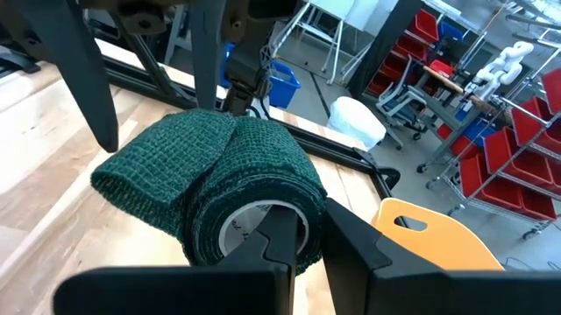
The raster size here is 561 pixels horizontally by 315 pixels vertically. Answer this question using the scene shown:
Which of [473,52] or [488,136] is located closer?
[488,136]

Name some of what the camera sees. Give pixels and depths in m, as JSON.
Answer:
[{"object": "dark green bandage roll", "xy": [215, 187], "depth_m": 0.088}]

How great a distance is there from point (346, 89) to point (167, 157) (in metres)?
4.694

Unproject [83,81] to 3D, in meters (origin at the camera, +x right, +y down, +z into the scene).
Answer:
(-0.075, -0.029, 0.106)

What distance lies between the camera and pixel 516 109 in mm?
2420

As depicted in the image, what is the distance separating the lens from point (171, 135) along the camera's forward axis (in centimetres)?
9.7

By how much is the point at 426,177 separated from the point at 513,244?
3.174 feet

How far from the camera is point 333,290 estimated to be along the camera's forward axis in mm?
84

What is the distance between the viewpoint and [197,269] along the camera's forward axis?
0.114 ft

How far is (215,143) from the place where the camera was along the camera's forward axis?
0.101 meters

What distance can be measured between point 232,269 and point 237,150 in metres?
0.066

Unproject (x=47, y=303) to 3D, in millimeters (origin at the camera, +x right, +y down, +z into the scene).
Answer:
(-203, 125, 243)

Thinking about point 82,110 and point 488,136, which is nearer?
point 82,110

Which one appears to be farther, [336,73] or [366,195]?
[336,73]

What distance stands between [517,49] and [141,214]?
132.51 inches

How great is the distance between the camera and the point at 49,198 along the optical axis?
0.315 metres

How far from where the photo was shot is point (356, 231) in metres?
0.074

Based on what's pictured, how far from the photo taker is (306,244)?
0.093 meters
